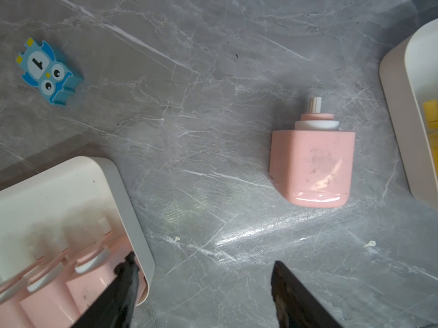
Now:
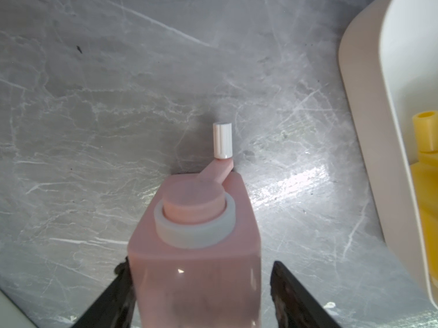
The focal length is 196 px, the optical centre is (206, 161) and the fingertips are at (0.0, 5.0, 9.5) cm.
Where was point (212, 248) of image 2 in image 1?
[334, 130]
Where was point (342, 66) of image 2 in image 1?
[381, 75]
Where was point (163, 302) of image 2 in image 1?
[308, 156]
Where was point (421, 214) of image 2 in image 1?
[432, 150]
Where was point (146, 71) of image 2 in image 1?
[271, 70]
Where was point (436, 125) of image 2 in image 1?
[436, 105]
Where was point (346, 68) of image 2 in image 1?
[383, 76]
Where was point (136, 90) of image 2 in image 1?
[263, 80]
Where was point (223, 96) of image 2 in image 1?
[312, 87]
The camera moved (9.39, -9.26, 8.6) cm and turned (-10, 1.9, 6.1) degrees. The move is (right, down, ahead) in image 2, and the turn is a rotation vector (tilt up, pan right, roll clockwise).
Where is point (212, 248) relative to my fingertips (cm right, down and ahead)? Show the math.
In image 1: (334, 130)
Lens distortion: small
Corrected for the turn = (334, 130) rotated by (10, -1.9, -6.1) degrees = (325, 81)
Shift in y = 81 - 248 = -167 px
Pixels from centre = 81 - 161 = -80 px
Depth = (focal length · move down - pixels from centre · move ahead) / shift = (196 · (-9.26) - (-80) · 8.6) / (-167) = (-1814.96 - (-688)) / (-167) = -1126.96 / (-167) = 6.7 cm
Right of the camera ≈ 0.2 cm
Down from the camera ≈ 2.8 cm
Offset = (right, down, depth) - fingertips = (0.2, 2.8, 6.7) - (0.0, 5.0, 9.5) = (0.2, -2.2, -2.8) cm
Between the fingers? no
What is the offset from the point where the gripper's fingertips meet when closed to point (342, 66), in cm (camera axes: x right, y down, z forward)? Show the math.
In image 1: (381, 75)
Lens distortion: small, but non-square pixels can throw off triangulation
Estimated depth ≈ 11.3 cm
Right of the camera ≈ 7.9 cm
Down from the camera ≈ -5.2 cm
Offset = (right, down, depth) - fingertips = (7.9, -5.2, 11.3) - (0.0, 5.0, 9.5) = (7.9, -10.2, 1.8) cm
Between the fingers? no
